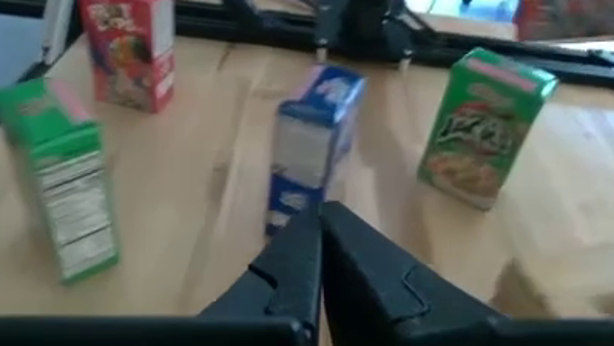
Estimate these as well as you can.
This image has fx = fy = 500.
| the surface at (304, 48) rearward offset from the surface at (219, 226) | 23.9 centimeters |
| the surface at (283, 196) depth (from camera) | 36.9 centimeters |
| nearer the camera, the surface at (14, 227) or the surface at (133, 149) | The surface at (14, 227) |
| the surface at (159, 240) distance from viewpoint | 38.1 centimeters |
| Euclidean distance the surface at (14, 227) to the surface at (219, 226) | 15.5 centimeters |
